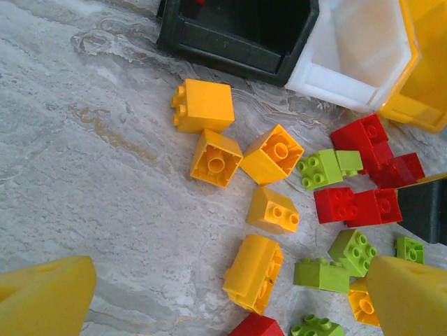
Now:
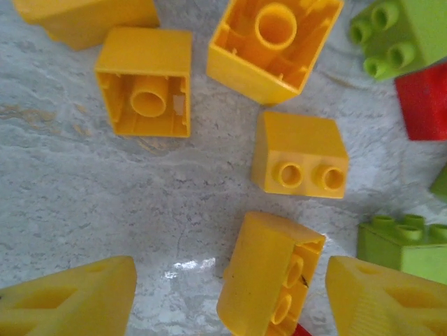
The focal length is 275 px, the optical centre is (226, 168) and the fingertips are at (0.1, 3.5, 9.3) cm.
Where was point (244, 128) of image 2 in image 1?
[247, 194]
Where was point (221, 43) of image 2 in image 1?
[263, 149]
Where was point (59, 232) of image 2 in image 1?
[134, 222]
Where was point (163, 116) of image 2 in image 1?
[216, 174]
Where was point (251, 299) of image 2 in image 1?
[253, 273]
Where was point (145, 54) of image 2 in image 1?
[224, 144]
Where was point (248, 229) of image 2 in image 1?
[251, 238]
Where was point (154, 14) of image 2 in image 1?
[221, 130]
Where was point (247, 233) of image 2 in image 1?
[251, 240]
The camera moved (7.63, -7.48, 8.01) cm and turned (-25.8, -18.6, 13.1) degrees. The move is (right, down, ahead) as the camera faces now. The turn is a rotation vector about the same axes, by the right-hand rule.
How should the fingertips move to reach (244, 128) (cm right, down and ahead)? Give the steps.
In image 1: (247, 194)
Lens distortion: small
Corrected for the turn = (247, 194) rotated by (25.8, 18.6, -13.1) degrees = (339, 44)
Shift in x = 339 - 244 = 95 px
Pixels from centre = 339 - 226 = 113 px
Depth = (focal length * move right - pixels from centre * move ahead) / shift = (275 * 7.63 - 113 * 8.01) / 95 = (2098.25 - 905.13) / 95 = 1193.12 / 95 = 12.6 cm
Right of the camera = (x - centre x) * depth / focal length = (244 - 226) * 12.6 / 275 = 0.8 cm
Down from the camera = (y - centre y) * depth / focal length = (128 - 168) * 12.6 / 275 = -1.8 cm
From the fingertips = (right, down, depth) - fingertips = (0.8, -1.8, 12.6) - (0.1, 3.5, 9.3) = (0.7, -5.3, 3.3) cm
If I closed now, would that point be between the fingertips? no
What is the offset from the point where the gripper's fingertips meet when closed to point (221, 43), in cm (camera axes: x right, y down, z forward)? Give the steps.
In image 1: (263, 149)
Lens distortion: small
Corrected for the turn = (263, 149) rotated by (25.8, 18.6, -13.1) degrees = (354, -23)
Shift in x = 354 - 221 = 133 px
Pixels from centre = 354 - 226 = 128 px
Depth = (focal length * move right - pixels from centre * move ahead) / shift = (275 * 7.63 - 128 * 8.01) / 133 = (2098.25 - 1025.28) / 133 = 1072.97 / 133 = 8.1 cm
Right of the camera = (x - centre x) * depth / focal length = (221 - 226) * 8.1 / 275 = -0.1 cm
Down from the camera = (y - centre y) * depth / focal length = (43 - 168) * 8.1 / 275 = -3.7 cm
From the fingertips = (right, down, depth) - fingertips = (-0.1, -3.7, 8.1) - (0.1, 3.5, 9.3) = (-0.2, -7.2, -1.2) cm
If I closed now, would that point be between the fingertips? no
